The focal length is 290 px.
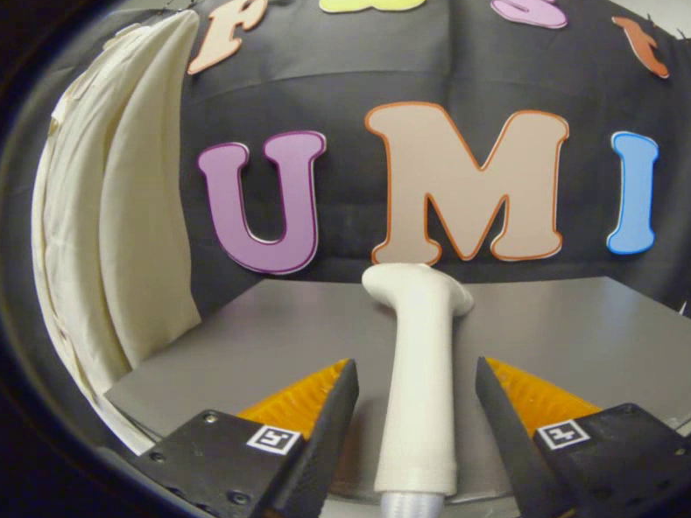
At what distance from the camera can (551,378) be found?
145 millimetres

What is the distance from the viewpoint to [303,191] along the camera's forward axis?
0.47m

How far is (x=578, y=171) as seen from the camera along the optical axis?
362 millimetres

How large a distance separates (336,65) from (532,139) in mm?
377

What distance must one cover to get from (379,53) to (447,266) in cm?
45.7

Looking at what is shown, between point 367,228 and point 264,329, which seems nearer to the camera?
point 264,329

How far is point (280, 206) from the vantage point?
1.633 feet

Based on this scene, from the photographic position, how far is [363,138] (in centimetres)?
42.7

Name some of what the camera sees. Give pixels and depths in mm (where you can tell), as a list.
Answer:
- steamer [417, 361]
- garment [117, 213]
- worktop [599, 335]: 173 mm

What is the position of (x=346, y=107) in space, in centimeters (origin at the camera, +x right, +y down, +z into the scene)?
(-1.5, -28.6, 41.7)

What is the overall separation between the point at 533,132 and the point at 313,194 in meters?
0.40

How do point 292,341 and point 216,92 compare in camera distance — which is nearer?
point 292,341

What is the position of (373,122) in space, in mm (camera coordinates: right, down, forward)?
(33, -250, 414)

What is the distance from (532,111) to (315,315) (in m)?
0.50

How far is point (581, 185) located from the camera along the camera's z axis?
14.47 inches

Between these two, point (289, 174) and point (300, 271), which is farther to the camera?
point (300, 271)

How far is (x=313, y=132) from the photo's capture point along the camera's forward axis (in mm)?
436

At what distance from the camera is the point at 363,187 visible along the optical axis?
1.478 feet
